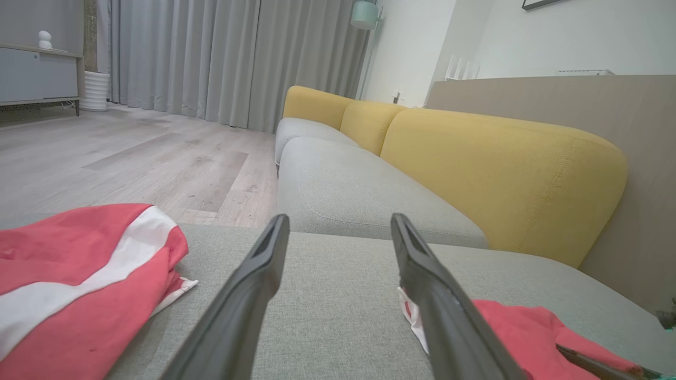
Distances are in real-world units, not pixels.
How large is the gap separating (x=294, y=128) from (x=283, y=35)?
200.4 cm

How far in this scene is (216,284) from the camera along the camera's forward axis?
252 mm

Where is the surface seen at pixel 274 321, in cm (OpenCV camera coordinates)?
(-5.6, 10.6, 22.6)

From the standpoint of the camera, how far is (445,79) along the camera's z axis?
1763mm

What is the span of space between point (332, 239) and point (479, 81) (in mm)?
1404

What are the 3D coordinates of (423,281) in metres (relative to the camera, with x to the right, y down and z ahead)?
(0.025, 0.024, 0.076)

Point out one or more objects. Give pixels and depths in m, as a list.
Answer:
- folded garment (528, 326): 0.267 m
- yellow-backed sofa (501, 169): 0.777 m

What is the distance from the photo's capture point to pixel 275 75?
10.667 ft

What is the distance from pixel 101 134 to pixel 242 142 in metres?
1.075

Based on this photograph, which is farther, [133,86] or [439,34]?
[133,86]

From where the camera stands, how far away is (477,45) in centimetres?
175.3

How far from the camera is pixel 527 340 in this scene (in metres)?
0.250

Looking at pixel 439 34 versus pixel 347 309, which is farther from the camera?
pixel 439 34

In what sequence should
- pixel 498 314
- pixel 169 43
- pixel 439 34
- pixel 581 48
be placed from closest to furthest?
pixel 498 314
pixel 581 48
pixel 439 34
pixel 169 43

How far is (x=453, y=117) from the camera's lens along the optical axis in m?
1.090

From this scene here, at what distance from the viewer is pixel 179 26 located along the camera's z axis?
2.879 meters

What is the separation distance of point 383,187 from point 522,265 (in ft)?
1.344

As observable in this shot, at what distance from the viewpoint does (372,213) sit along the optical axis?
63.2 centimetres
